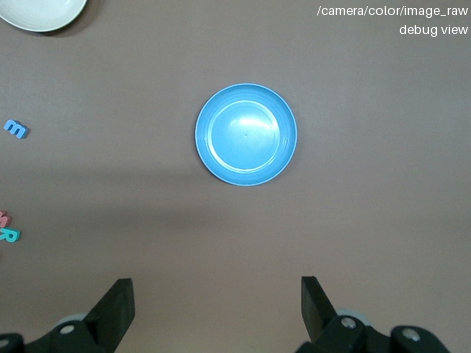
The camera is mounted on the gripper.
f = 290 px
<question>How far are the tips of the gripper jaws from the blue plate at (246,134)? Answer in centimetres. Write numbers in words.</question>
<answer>Forty-three centimetres.</answer>
